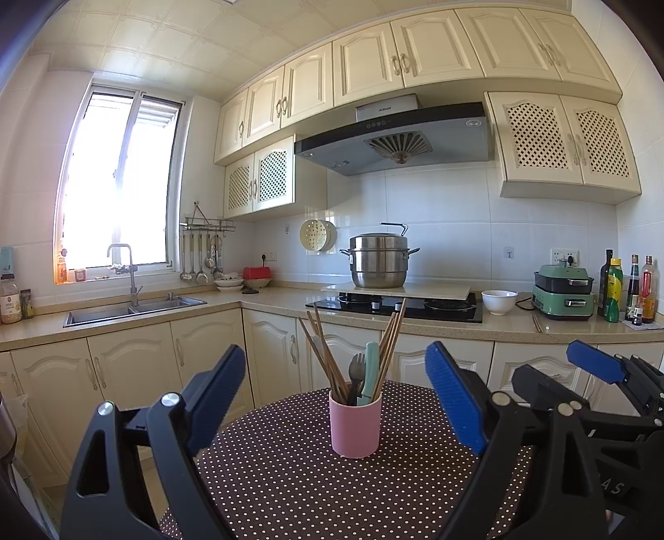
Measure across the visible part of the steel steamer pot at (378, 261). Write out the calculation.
Real size ≈ 28.9 cm
Opposite edges: (351, 274), (408, 247)
Apparent size = sqrt((408 - 351)^2 + (274 - 247)^2) = 63 px
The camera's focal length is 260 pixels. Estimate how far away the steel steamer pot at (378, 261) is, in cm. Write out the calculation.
Distance = focal length * real size / apparent size = 260 * 28.9 / 63 = 119.3 cm
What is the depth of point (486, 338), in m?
0.68
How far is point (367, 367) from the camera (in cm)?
38.7
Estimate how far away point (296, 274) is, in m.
1.86
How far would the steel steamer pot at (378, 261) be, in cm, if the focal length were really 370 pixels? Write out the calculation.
Distance = focal length * real size / apparent size = 370 * 28.9 / 63 = 169.7 cm
